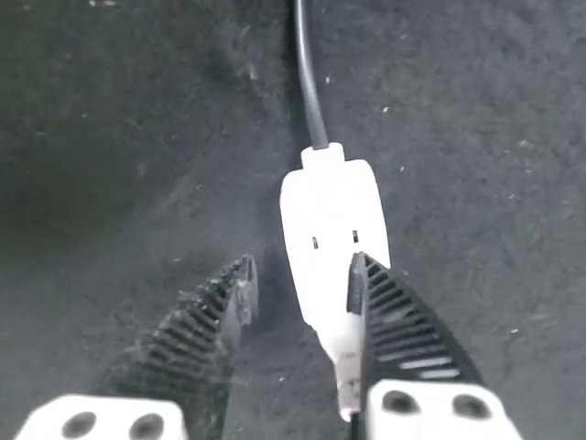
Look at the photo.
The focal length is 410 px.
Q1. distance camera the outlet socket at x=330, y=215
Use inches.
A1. around 4.7 in

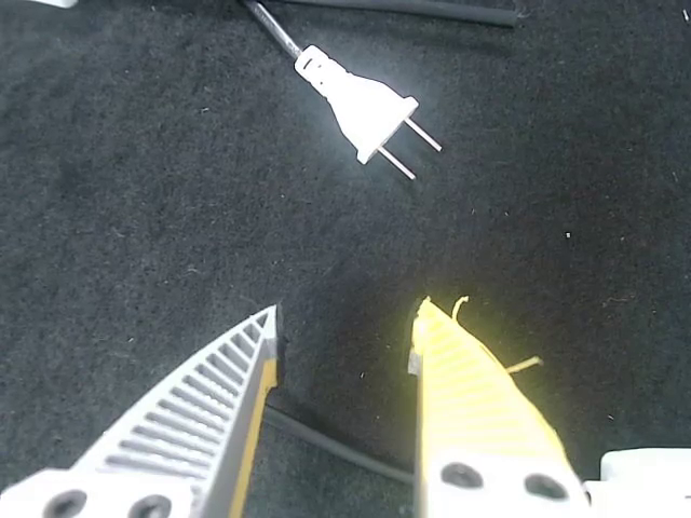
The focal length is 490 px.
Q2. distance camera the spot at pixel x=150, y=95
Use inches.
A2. around 6.7 in

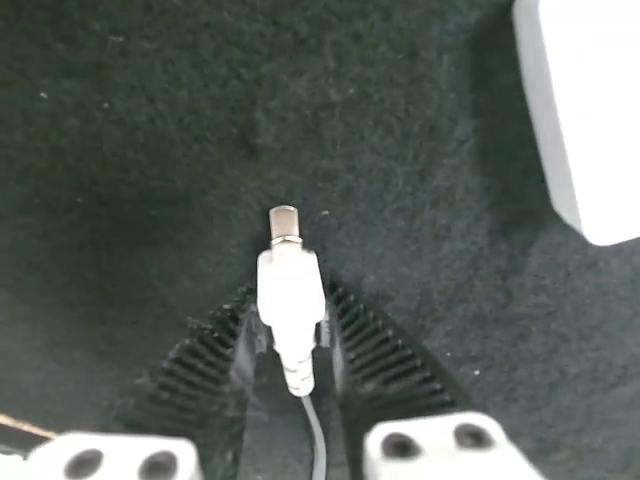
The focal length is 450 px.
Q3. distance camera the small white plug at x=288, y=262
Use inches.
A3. around 4.1 in

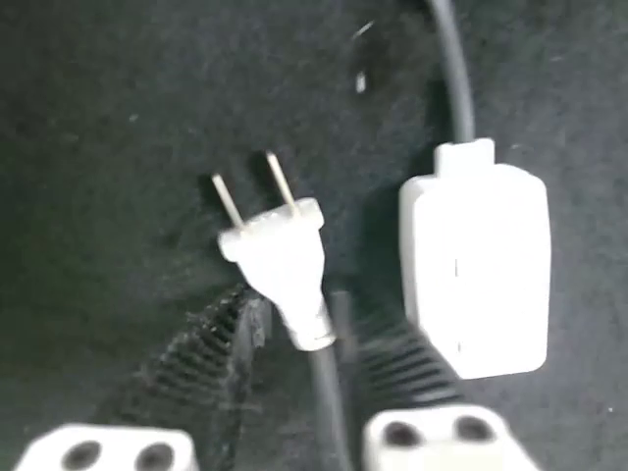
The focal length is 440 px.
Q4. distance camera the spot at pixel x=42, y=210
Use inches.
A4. around 4.2 in

